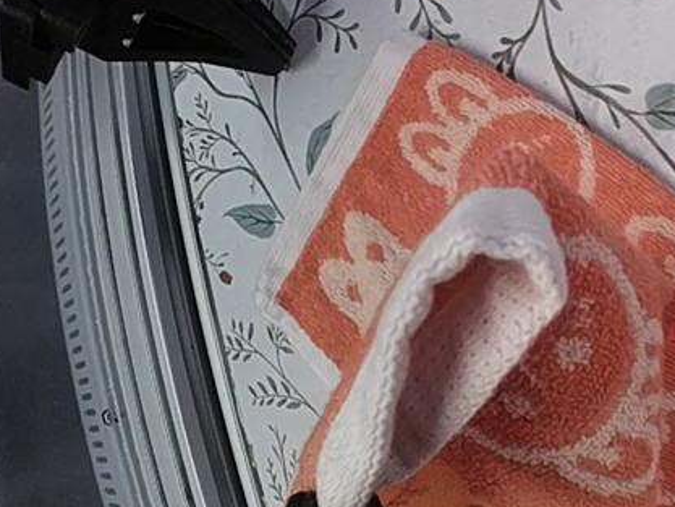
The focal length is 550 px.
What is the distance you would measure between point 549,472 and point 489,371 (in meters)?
0.04

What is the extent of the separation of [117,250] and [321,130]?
0.17 m

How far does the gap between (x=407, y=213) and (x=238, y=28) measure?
3.64 inches

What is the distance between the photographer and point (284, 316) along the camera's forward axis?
21.8 centimetres

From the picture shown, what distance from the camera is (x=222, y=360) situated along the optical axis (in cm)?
25.7

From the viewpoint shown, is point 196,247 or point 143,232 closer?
point 196,247

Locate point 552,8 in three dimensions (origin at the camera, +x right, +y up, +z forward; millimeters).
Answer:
(69, 77, 155)

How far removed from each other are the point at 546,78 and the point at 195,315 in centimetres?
20.6

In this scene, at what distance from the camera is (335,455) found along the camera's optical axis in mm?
78

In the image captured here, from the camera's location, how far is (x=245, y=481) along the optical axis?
25.2cm

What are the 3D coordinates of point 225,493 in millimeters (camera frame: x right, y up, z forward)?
(-60, -130, 275)

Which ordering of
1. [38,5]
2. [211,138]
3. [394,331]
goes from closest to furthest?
[394,331], [38,5], [211,138]

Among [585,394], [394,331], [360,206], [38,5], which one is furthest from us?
[360,206]

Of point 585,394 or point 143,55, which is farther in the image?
point 143,55

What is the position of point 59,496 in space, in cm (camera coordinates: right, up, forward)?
(-23.5, -20.9, 39.8)

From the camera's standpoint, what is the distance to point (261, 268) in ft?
0.76

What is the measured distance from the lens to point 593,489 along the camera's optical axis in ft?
0.33

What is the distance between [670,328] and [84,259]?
1.071 ft

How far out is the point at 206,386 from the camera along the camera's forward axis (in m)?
0.28

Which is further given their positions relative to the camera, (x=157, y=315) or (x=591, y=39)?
(x=157, y=315)

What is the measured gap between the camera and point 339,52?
208 mm

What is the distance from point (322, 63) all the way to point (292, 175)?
4.7 cm

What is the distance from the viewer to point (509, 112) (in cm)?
15.9
